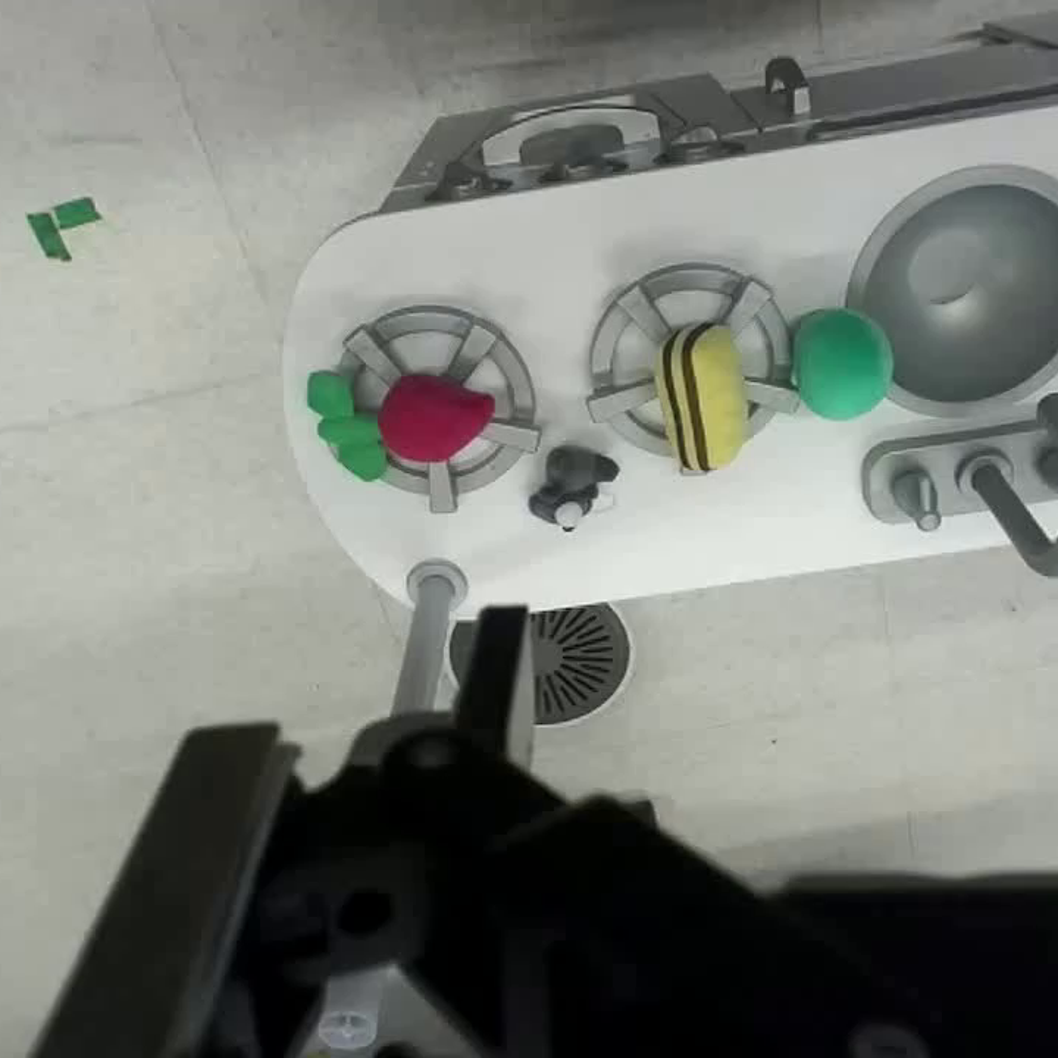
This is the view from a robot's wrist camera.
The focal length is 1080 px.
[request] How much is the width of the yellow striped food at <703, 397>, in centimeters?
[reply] 5
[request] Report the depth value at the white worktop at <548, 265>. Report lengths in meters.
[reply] 0.67
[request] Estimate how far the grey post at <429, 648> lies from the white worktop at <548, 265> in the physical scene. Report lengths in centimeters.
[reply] 27
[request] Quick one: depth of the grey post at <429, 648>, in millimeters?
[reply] 735
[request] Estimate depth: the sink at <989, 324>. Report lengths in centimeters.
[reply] 70
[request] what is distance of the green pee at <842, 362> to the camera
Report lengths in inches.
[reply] 26
